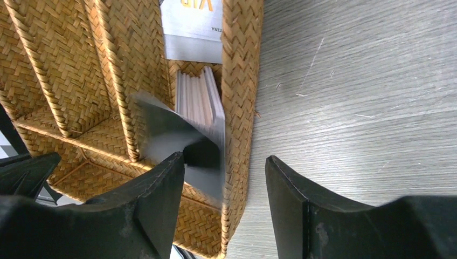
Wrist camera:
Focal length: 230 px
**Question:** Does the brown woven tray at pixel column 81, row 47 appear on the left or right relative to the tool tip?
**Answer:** left

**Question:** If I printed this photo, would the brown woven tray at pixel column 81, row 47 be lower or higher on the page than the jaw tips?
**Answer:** higher

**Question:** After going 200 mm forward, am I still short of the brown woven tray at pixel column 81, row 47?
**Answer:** no

